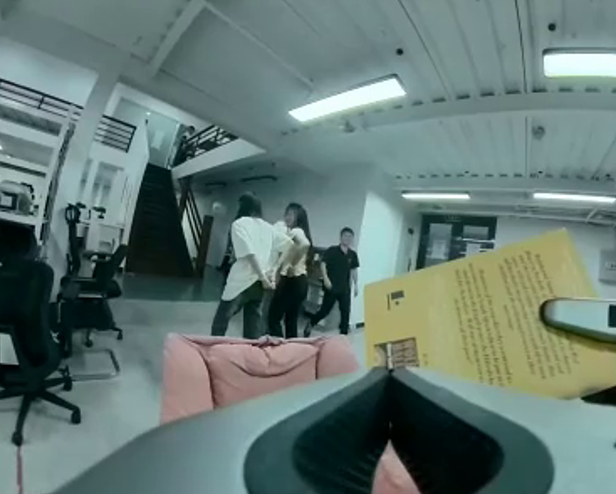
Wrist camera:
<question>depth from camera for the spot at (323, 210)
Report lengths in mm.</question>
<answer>about 4644 millimeters</answer>
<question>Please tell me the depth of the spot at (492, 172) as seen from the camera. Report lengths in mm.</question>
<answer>about 3196 millimeters</answer>
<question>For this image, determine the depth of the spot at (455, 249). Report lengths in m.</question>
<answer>about 4.508 meters</answer>
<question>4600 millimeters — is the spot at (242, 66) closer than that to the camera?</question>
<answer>yes</answer>
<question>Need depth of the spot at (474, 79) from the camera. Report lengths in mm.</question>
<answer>about 1648 millimeters</answer>
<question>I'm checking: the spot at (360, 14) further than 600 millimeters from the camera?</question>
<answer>yes</answer>
